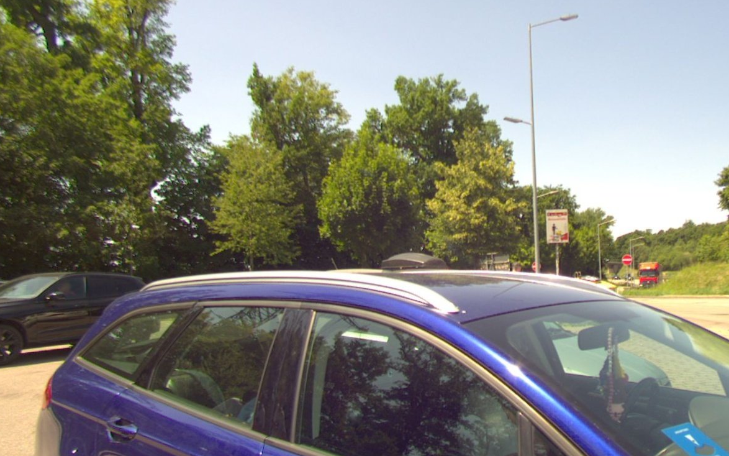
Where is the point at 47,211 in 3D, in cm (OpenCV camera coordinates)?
(-1247, -57, 2658)

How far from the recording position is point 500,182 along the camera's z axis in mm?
24051

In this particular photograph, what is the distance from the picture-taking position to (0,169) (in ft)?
94.4

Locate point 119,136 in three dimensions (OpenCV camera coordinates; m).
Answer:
(-11.79, -4.25, 32.43)

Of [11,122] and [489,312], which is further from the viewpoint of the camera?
[11,122]

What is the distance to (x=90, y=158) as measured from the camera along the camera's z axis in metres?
29.9

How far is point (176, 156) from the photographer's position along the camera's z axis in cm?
4252

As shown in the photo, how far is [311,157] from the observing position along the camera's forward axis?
52165mm

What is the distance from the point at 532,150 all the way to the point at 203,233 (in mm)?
21827

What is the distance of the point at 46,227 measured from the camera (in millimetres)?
26458

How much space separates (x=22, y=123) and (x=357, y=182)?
52.0 ft

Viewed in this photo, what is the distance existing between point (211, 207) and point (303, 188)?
40.5 ft

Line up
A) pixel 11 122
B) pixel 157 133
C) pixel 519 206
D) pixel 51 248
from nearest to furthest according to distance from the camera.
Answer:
1. pixel 519 206
2. pixel 11 122
3. pixel 51 248
4. pixel 157 133

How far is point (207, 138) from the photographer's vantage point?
4472 cm

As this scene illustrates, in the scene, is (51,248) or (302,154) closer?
(51,248)

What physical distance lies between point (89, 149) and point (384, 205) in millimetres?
14555

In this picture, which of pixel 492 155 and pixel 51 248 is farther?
pixel 51 248

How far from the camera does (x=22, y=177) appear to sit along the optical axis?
90.1ft

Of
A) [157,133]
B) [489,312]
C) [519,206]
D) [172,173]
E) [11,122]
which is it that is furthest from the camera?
[172,173]

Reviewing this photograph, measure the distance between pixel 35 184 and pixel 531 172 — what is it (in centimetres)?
2195

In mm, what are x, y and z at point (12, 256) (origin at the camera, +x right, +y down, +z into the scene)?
(-15124, 1271, 29121)

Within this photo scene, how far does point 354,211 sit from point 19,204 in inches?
619

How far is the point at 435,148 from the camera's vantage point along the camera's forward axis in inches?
2834
